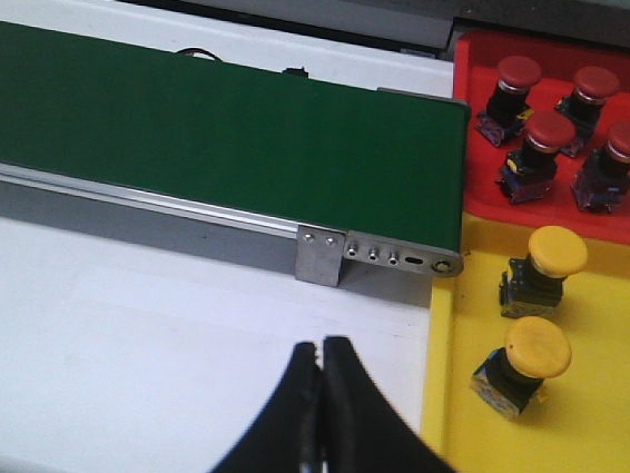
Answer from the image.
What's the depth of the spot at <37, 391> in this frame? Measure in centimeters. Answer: ~36.6 cm
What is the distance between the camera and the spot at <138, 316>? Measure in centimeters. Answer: ~40.2 cm
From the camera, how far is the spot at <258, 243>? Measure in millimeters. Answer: ~448 mm
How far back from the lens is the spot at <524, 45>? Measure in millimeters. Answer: ~564 mm
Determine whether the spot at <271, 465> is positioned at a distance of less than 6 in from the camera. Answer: yes
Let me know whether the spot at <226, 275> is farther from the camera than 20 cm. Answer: yes
